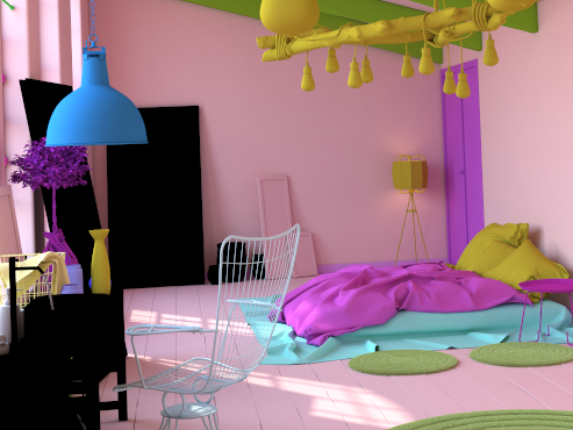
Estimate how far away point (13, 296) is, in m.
4.56
